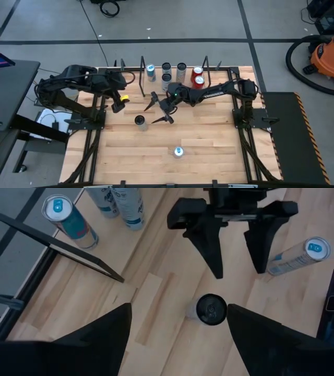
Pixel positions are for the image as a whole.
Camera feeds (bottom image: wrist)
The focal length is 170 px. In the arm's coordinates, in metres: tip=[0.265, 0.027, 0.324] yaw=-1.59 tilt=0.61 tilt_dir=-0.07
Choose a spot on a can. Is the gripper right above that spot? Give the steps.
Can: pixel (211, 309)
Where the gripper would land: (168, 325)
Error right in the image ~ 0.070 m
Error up in the image ~ 0.023 m
Image right, in the arm's axes = (cos(yaw), sin(yaw)) = (cos(-1.59), sin(-1.59)) = (-0.019, -1.000)
Image up, in the arm's axes = (-sin(yaw), cos(yaw)) = (1.000, -0.019)
Move = error right * image right + error up * image up = 0.070 * (-0.019, -1.000) + 0.023 * (1.000, -0.019) = (0.022, -0.070) m
Goal = tip + move = (0.265, 0.027) + (0.022, -0.070) = (0.287, -0.043) m
Distance to move = sqrt(0.022**2 + (-0.070)**2) = 0.073 m
Lined up (within 0.02 m)? 0.073 >= 0.02, so no
